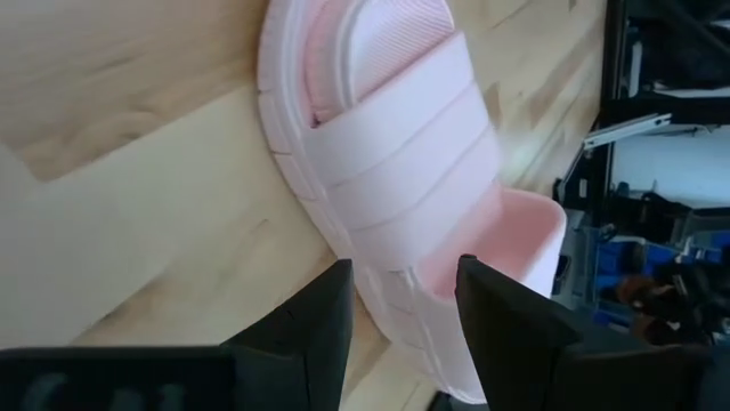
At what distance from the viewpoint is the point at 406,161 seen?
0.503 feet

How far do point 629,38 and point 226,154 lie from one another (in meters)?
0.757

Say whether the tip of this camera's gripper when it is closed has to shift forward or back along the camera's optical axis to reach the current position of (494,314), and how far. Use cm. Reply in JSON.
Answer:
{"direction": "back", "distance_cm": 3.1}

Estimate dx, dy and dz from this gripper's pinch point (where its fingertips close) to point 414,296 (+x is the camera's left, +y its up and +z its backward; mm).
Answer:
(-12, -22, -67)

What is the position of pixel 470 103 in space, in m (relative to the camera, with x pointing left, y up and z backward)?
(-0.048, 0.050, -0.175)

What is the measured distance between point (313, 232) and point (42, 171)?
0.108 metres

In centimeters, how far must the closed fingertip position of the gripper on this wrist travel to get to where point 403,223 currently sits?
5.4

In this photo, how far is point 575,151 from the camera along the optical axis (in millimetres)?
608

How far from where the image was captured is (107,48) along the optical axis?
0.109m

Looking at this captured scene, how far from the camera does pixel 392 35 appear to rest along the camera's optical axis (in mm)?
143

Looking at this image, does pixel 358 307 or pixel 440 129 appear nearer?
pixel 440 129

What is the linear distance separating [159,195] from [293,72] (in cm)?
6.6

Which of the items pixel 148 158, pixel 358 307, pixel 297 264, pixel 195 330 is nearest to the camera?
pixel 148 158

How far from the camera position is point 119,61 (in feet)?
0.367

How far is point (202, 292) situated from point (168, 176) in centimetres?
4.8

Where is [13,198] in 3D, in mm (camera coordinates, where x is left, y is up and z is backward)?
(96, 3, -99)

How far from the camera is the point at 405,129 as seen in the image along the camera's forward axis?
0.492 ft

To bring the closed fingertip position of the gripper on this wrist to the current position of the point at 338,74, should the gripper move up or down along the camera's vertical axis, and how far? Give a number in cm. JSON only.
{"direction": "up", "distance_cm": 6.9}

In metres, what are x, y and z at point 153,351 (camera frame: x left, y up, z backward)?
(0.021, -0.014, -0.035)

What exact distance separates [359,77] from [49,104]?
9.5cm

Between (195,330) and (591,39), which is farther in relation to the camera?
(591,39)

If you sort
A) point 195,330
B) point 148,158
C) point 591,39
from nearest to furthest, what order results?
1. point 148,158
2. point 195,330
3. point 591,39

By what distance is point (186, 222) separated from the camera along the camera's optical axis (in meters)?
0.137

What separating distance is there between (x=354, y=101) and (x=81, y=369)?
0.397 ft

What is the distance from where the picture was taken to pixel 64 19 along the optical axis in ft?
0.331

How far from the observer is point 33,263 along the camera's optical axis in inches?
4.12
